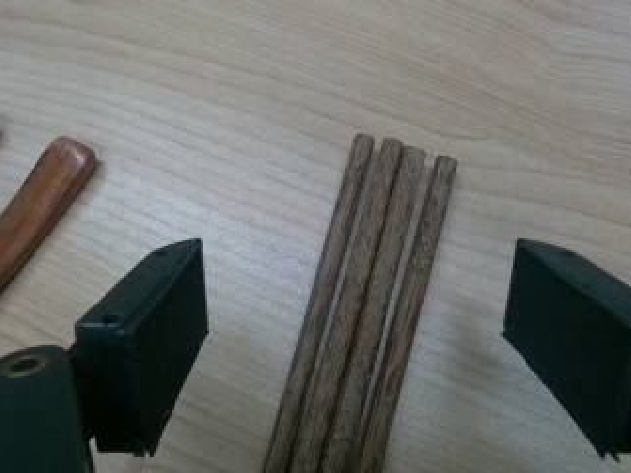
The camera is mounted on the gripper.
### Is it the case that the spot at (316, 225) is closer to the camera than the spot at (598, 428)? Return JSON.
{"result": false}

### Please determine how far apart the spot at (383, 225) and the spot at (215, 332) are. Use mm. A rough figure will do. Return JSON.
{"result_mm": 57}

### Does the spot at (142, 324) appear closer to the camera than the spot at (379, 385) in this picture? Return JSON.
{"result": true}

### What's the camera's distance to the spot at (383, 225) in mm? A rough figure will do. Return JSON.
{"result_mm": 125}

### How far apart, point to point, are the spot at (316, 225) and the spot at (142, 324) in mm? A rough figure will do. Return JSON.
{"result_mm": 74}

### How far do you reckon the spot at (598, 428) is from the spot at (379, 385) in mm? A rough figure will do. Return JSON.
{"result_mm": 51}

